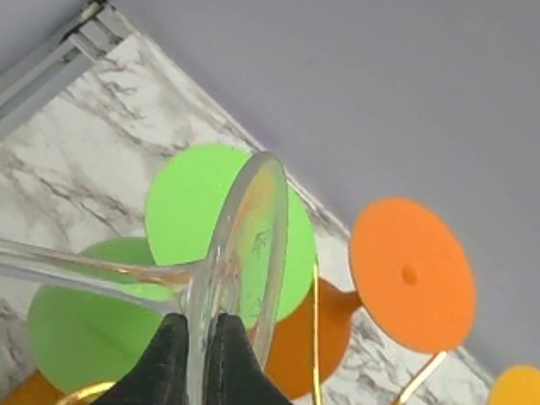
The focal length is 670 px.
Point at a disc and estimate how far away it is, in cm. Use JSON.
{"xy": [407, 261], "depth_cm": 30.8}
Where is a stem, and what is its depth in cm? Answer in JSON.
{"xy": [157, 288], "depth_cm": 14.5}
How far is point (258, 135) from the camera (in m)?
0.753
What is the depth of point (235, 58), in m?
0.695
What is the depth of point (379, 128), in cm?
66.6
